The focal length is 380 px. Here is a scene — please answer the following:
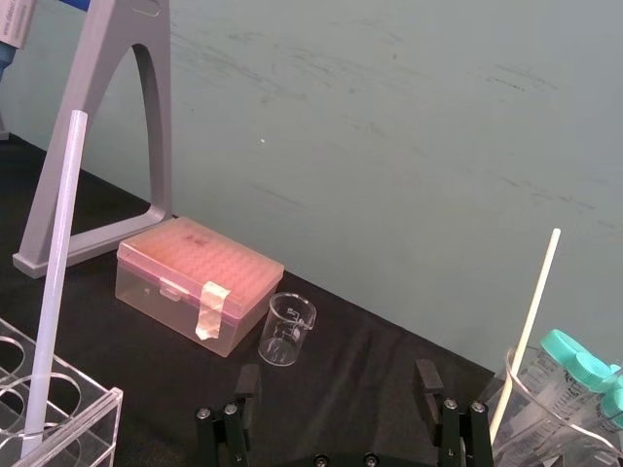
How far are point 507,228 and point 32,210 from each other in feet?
2.030

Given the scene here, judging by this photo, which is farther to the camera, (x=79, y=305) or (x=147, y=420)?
(x=79, y=305)

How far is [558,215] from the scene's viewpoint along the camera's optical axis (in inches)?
23.03

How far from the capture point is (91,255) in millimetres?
354

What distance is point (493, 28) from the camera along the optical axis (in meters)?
0.538

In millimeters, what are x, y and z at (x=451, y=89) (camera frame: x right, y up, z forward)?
(206, 229, 579)

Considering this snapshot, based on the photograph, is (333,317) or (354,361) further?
(333,317)

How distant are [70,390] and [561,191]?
64.5 centimetres

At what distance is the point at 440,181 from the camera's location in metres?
0.625

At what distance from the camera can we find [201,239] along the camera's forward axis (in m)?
0.348

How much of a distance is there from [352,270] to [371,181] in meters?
0.175

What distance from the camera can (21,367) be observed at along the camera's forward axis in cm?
24.8

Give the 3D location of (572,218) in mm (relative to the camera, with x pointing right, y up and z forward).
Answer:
(393, 33, 580)

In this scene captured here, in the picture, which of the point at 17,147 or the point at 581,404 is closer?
the point at 581,404

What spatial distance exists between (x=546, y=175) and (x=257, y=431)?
0.548 m

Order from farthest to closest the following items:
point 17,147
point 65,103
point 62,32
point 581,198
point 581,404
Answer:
point 62,32 → point 581,198 → point 17,147 → point 65,103 → point 581,404

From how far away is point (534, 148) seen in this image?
0.567 m

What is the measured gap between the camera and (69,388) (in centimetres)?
24.3

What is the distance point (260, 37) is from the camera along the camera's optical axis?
0.645 m

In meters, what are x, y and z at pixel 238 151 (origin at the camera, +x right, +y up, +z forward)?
(-0.145, 0.168, 0.726)

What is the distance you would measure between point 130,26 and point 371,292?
569 mm

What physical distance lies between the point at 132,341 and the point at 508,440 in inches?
10.82

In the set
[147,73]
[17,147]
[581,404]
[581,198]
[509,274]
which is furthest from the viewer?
[509,274]
